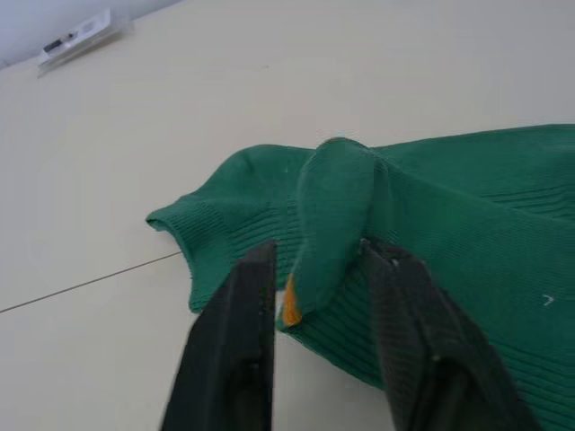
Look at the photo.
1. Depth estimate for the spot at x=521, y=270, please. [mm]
109 mm
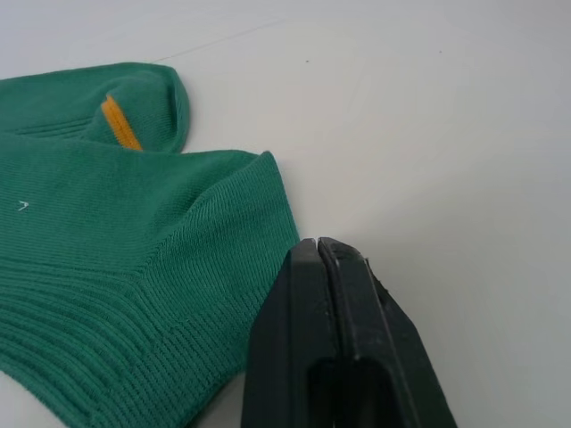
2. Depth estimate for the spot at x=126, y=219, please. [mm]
116 mm
